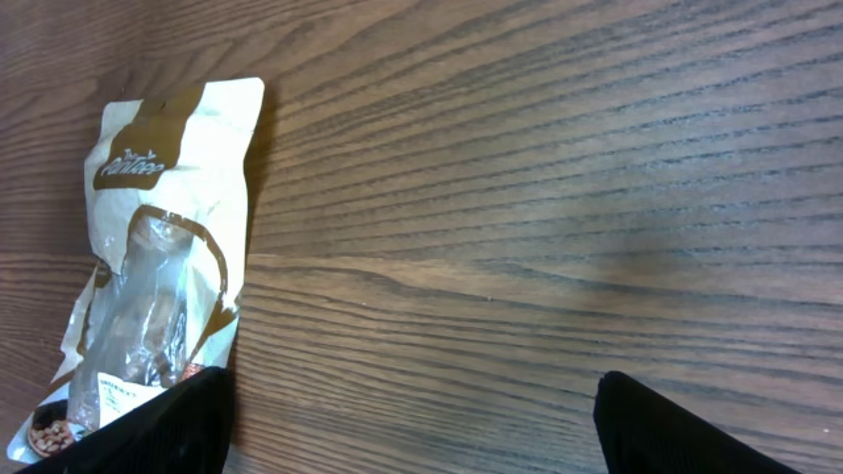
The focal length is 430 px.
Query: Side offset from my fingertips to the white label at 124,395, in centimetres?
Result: Left by 14.7 cm
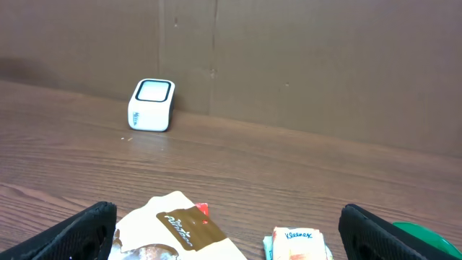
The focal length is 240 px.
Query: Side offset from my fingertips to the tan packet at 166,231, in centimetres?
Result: Left by 7.2 cm
